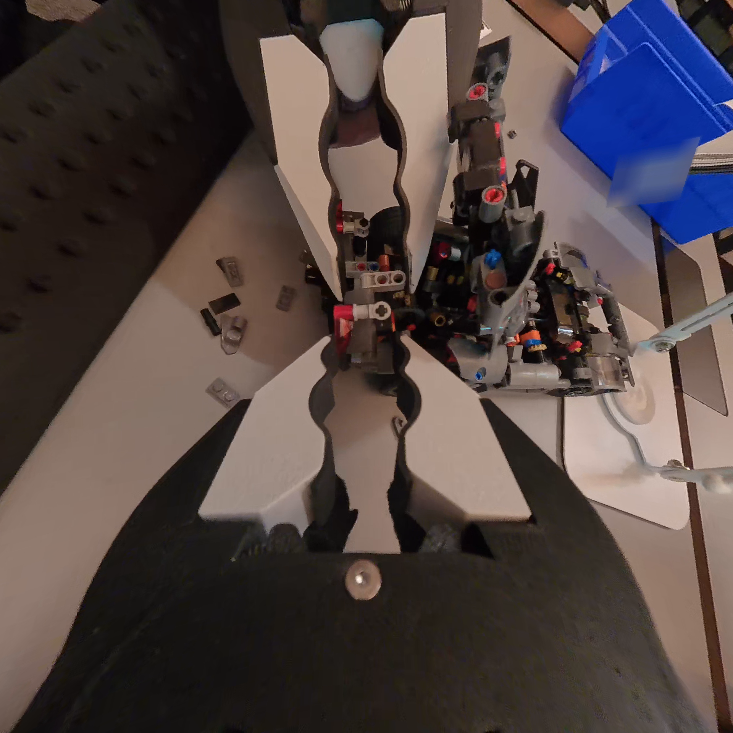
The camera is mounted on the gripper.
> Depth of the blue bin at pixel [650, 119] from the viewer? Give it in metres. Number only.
0.371
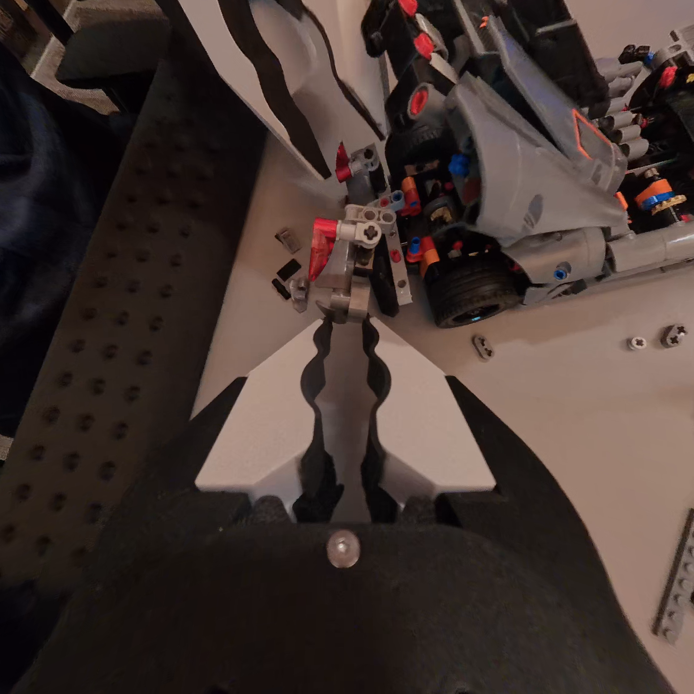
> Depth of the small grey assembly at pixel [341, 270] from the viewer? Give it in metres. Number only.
0.123
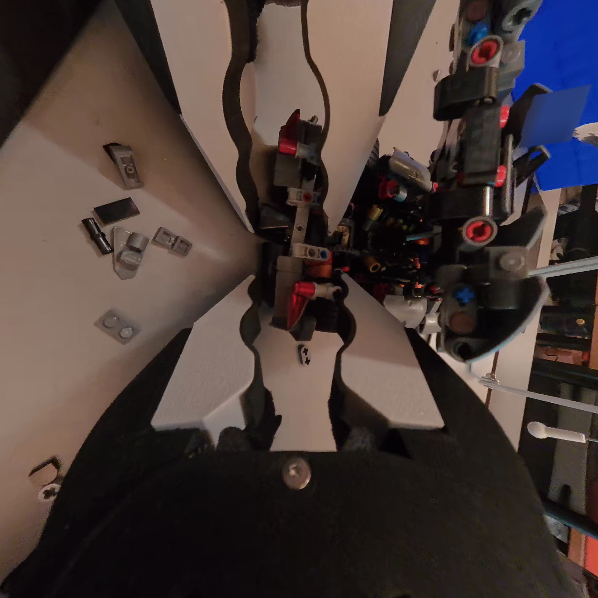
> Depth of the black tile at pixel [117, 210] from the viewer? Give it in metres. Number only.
0.117
